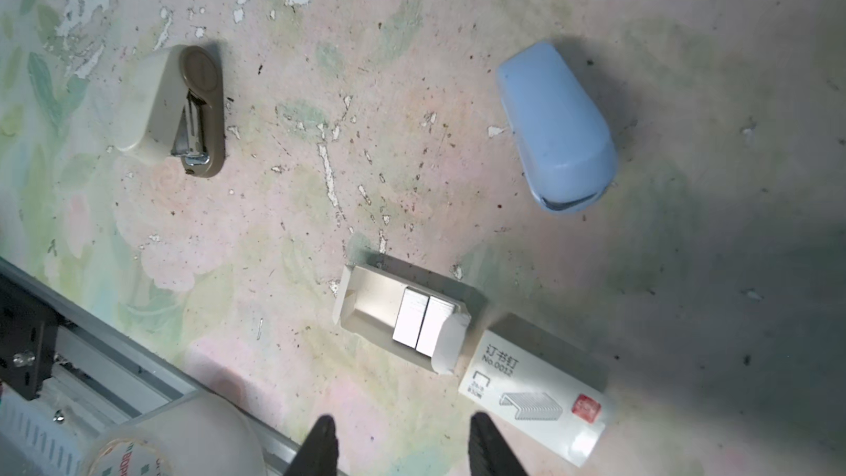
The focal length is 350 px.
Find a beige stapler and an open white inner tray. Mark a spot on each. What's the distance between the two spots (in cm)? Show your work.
Beige stapler: at (175, 111), depth: about 18.7 cm
Open white inner tray: at (373, 297), depth: about 18.1 cm
Difference across the image: about 13.9 cm
Depth difference = 18.7 - 18.1 = 0.6 cm
Distance = sqrt(difference across the image^2 + depth difference^2) = sqrt(13.9^2 + 0.6^2) = 13.9 cm
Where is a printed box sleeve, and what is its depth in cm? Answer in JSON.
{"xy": [535, 392], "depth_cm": 14.6}
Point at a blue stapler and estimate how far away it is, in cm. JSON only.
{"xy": [556, 129], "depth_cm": 11.5}
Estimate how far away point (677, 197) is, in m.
0.140
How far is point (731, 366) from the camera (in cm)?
13.6
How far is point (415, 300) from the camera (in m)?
0.170
